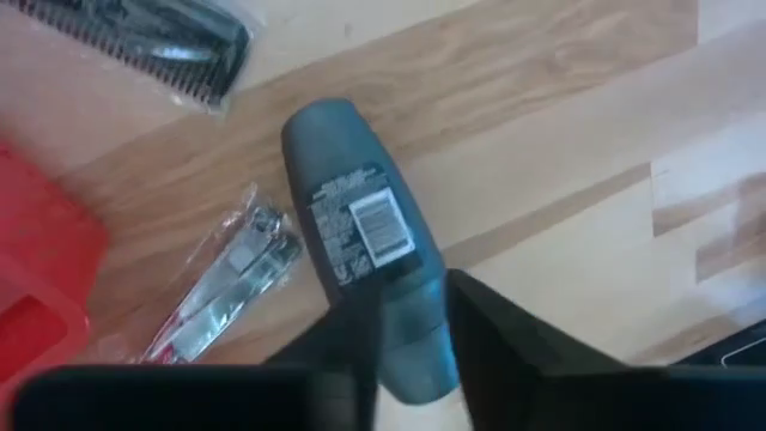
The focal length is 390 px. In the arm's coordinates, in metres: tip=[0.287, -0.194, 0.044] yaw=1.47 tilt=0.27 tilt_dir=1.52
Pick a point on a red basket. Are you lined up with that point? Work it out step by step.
Red basket: at (52, 234)
Going straight down, the gripper lands at: (403, 261)
Gap right in the image ≈ -0.104 m
Gap up in the image ≈ 0.013 m
Image right, in the arm's axes = (cos(yaw), sin(yaw)) = (cos(1.47), sin(1.47)) = (0.101, 0.995)
Image up, in the arm's axes = (-sin(yaw), cos(yaw)) = (-0.995, 0.101)
Move = gap right * image right + gap up * image up = -0.104 * (0.101, 0.995) + 0.013 * (-0.995, 0.101) = (-0.023, -0.102) m
Target = tip + move = (0.287, -0.194) + (-0.023, -0.102) = (0.264, -0.296) m
Distance to move = sqrt((-0.023)^2 + (-0.102)^2) = 0.105 m
Lined up (within 0.02 m)? 0.105 >= 0.02, so no
